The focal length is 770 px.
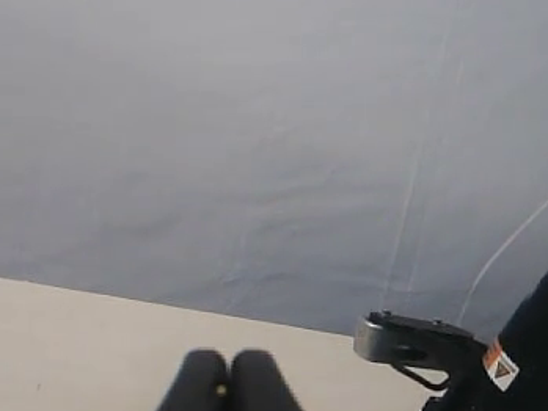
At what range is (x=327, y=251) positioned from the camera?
38.68 inches

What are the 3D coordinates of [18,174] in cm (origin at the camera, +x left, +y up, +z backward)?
(27.6, 3.3, -81.8)

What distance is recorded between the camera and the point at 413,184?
994 mm

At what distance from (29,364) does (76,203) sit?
311 mm

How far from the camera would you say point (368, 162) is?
0.964 metres

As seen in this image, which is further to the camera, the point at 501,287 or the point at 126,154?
the point at 501,287

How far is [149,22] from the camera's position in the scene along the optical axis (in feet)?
2.692

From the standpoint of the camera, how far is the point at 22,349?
0.582 meters

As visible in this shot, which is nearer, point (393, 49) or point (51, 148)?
point (51, 148)

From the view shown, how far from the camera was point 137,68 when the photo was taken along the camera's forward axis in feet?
2.722

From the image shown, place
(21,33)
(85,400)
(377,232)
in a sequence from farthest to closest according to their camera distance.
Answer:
1. (377,232)
2. (21,33)
3. (85,400)

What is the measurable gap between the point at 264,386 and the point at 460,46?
912 millimetres

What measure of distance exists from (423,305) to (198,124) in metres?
0.404

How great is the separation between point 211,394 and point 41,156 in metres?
0.766

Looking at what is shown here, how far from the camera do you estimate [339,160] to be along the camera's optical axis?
3.119ft

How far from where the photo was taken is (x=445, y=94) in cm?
97.2

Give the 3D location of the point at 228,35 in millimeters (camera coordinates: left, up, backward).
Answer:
(51, 190, -856)

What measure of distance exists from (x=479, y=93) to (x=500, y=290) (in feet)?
0.921

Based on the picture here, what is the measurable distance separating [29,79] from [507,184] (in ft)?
2.038

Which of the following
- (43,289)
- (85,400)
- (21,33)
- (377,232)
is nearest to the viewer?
(85,400)

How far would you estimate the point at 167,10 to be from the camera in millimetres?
823

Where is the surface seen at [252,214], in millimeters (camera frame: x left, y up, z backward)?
(27, -10, -932)
